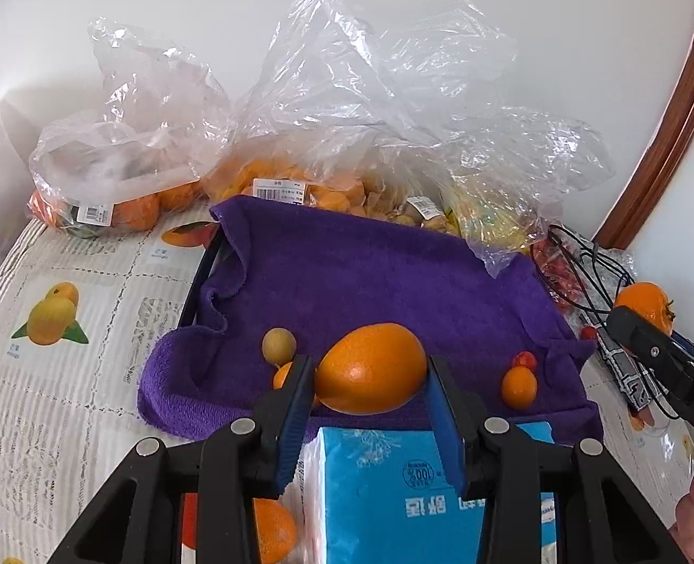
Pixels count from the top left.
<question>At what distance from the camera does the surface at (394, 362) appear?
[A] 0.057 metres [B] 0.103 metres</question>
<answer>[B] 0.103 metres</answer>
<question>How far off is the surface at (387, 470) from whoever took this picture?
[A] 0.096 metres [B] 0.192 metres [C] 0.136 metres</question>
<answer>[C] 0.136 metres</answer>
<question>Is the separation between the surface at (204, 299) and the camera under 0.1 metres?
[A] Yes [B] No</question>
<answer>[B] No</answer>
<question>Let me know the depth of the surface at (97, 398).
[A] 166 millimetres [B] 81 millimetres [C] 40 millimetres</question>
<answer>[A] 166 millimetres</answer>
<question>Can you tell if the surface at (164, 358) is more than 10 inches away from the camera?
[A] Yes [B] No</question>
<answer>[B] No</answer>
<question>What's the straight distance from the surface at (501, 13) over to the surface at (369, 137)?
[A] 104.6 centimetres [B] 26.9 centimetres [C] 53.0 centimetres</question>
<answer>[B] 26.9 centimetres</answer>
